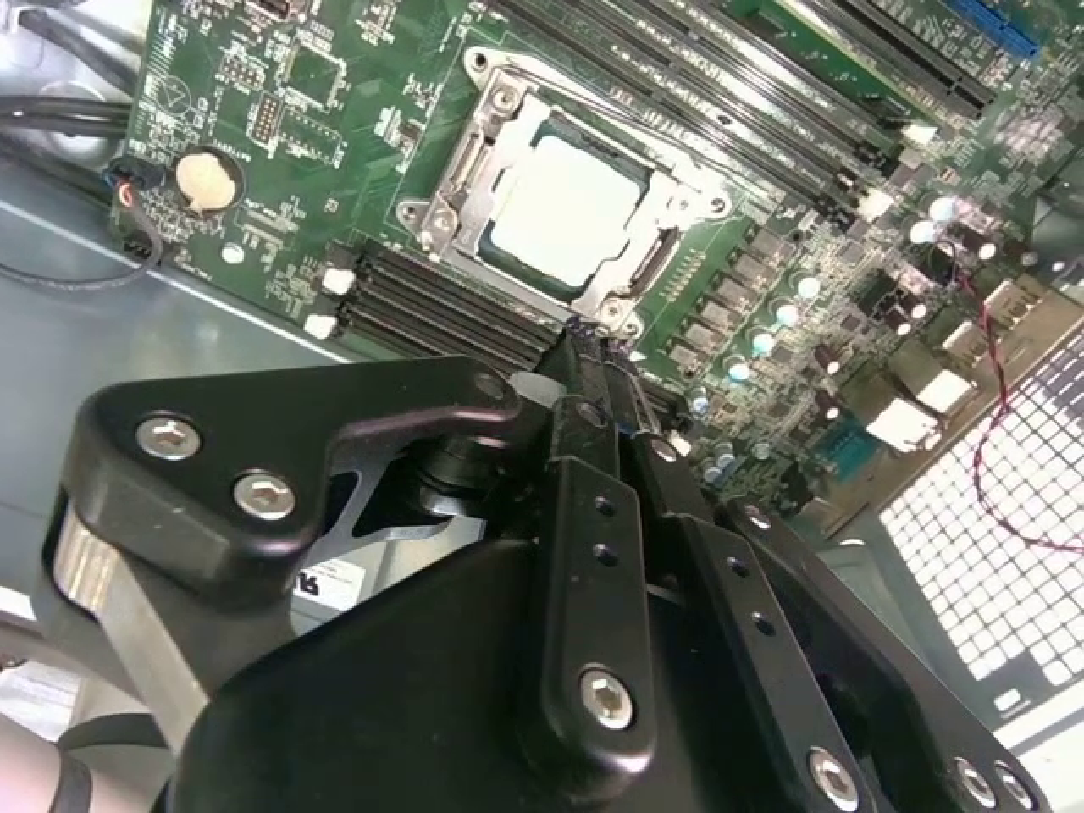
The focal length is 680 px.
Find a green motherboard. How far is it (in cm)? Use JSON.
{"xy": [830, 139], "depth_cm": 22.1}
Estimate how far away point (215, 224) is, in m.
0.244
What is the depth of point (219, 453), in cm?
7.1
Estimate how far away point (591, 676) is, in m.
0.064
